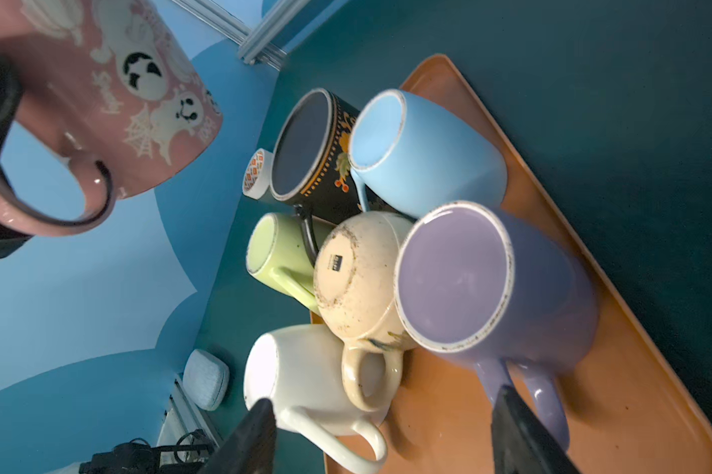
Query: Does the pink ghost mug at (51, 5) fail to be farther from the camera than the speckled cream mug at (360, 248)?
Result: Yes.
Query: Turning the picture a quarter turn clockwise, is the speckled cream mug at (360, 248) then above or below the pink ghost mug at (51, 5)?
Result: Below.
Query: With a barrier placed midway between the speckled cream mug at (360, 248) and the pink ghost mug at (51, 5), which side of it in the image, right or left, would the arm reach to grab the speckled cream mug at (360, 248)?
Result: Right.
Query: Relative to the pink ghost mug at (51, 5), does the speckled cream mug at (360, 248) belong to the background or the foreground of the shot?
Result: The background.
